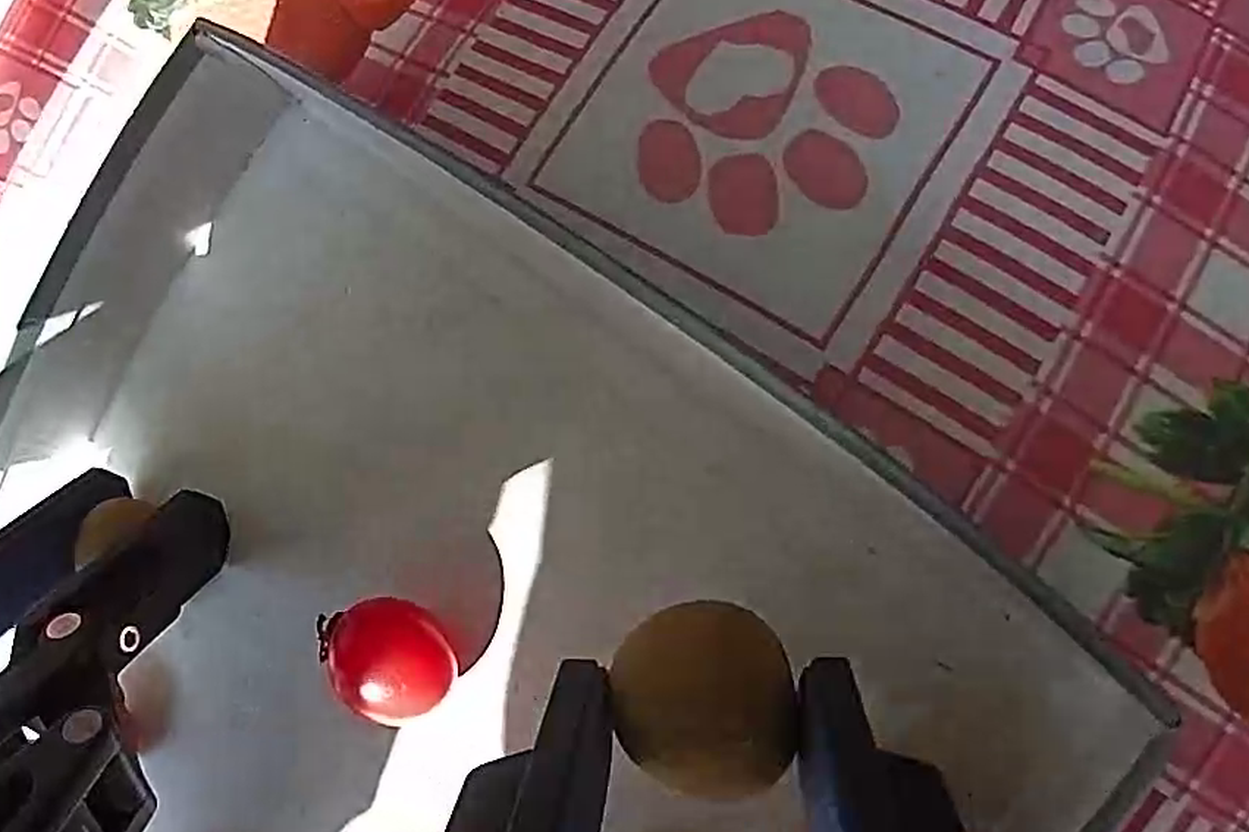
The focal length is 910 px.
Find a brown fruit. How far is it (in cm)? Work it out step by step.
Position in the image: (700, 681)
Edge pixels: (690, 603), (717, 797)
Apparent size = sqrt((717 - 690)^2 + (797 - 603)^2) = 196 px
Physical size: about 2.5 cm
Distance from the camera = focal length * physical size / apparent size = 910 * 2.5 / 196 = 11.6 cm
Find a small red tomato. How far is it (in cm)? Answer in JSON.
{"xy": [391, 662], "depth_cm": 13.8}
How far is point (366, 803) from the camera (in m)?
0.155
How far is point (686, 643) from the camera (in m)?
0.111
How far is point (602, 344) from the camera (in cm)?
15.3
